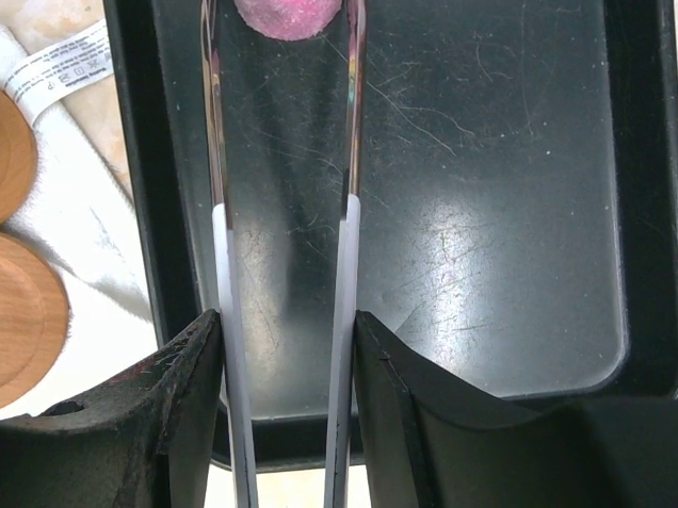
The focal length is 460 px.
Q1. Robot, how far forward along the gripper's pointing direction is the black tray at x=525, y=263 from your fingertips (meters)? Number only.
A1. 0.062

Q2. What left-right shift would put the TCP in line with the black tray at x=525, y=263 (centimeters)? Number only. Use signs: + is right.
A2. 11.3

